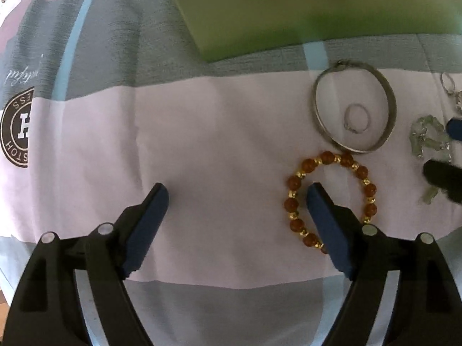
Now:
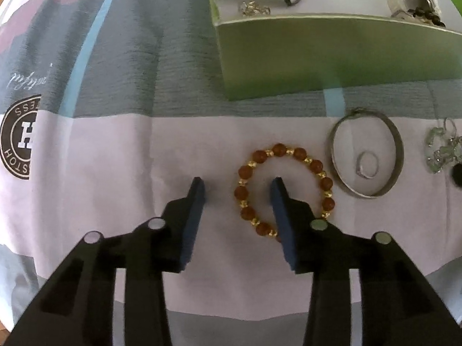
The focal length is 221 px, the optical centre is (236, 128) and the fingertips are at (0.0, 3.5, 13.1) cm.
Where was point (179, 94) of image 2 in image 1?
[158, 63]
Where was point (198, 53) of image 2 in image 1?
[175, 23]
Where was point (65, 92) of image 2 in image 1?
[56, 78]
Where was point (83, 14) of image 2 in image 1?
[69, 6]
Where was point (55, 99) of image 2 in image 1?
[48, 85]
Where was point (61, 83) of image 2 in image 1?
[52, 70]
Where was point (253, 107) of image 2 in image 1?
[230, 67]
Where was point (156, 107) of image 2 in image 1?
[138, 78]
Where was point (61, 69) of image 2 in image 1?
[51, 58]
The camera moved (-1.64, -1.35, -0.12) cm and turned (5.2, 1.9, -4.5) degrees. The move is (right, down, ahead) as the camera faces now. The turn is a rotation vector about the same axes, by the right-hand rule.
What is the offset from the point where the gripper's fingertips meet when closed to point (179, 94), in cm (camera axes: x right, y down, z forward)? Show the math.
In image 1: (158, 63)
Lens distortion: too large to triangulate
Depth by eye ~ 14.3 cm
Right of the camera ~ -3.9 cm
Down from the camera ~ -2.3 cm
Offset = (right, down, depth) - fingertips = (-3.9, -2.3, 14.3) - (0.0, 3.5, 13.1) = (-3.9, -5.8, 1.2) cm
Between the fingers? no
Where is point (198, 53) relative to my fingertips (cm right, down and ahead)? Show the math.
In image 1: (175, 23)
Lens distortion: too large to triangulate
Depth by eye ~ 15.1 cm
Right of the camera ~ -2.7 cm
Down from the camera ~ -5.4 cm
Offset = (right, down, depth) - fingertips = (-2.7, -5.4, 15.1) - (0.0, 3.5, 13.1) = (-2.7, -8.9, 2.0) cm
Between the fingers? no
